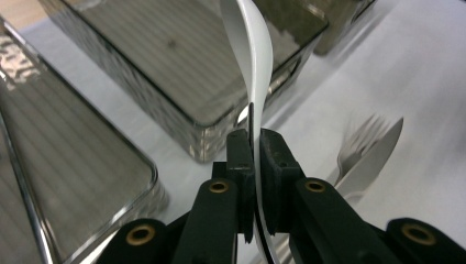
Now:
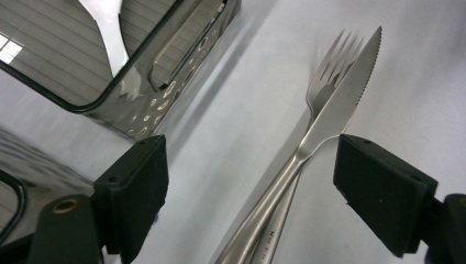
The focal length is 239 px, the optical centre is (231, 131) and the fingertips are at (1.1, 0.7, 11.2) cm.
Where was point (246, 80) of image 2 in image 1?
[293, 134]
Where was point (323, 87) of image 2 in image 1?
[352, 153]
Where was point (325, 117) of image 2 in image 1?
[352, 176]
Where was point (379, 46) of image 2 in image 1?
[400, 132]
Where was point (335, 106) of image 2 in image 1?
[361, 170]
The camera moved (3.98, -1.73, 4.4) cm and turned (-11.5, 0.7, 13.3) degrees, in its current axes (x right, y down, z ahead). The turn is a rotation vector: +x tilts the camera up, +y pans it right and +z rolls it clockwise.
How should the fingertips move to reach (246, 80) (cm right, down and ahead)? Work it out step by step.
Same point in image 1: (293, 134)
Lens distortion: small
With the camera's turn undone = (293, 134) rotated by (11.5, -0.7, -13.3) degrees = (285, 72)
Shift in x = 285 - 246 = 39 px
Pixels from centre = 285 - 231 = 54 px
Depth = (focal length · move right - pixels from centre · move ahead) / shift = (239 · 3.98 - 54 · 4.4) / 39 = (951.22 - 237.6) / 39 = 713.62 / 39 = 18.3 cm
Right of the camera = (x - centre x) · depth / focal length = (246 - 231) · 18.3 / 239 = 1.1 cm
Down from the camera = (y - centre y) · depth / focal length = (80 - 131) · 18.3 / 239 = -3.9 cm
Offset = (right, down, depth) - fingertips = (1.1, -3.9, 18.3) - (1.1, 0.7, 11.2) = (0.0, -4.6, 7.1) cm
Would closing now pinch that exact spot? no
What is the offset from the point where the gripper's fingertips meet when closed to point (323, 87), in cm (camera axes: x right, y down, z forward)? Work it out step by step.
Same point in image 1: (352, 153)
Lens distortion: small
With the camera's turn undone = (352, 153) rotated by (11.5, -0.7, -13.3) degrees = (346, 77)
Shift in x = 346 - 323 = 23 px
Pixels from centre = 346 - 231 = 115 px
Depth = (focal length · move right - pixels from centre · move ahead) / shift = (239 · 3.98 - 115 · 4.4) / 23 = (951.22 - 506) / 23 = 445.22 / 23 = 19.4 cm
Right of the camera = (x - centre x) · depth / focal length = (323 - 231) · 19.4 / 239 = 7.5 cm
Down from the camera = (y - centre y) · depth / focal length = (87 - 131) · 19.4 / 239 = -3.6 cm
Offset = (right, down, depth) - fingertips = (7.5, -3.6, 19.4) - (1.1, 0.7, 11.2) = (6.4, -4.3, 8.2) cm
Would closing now pinch that exact spot? no
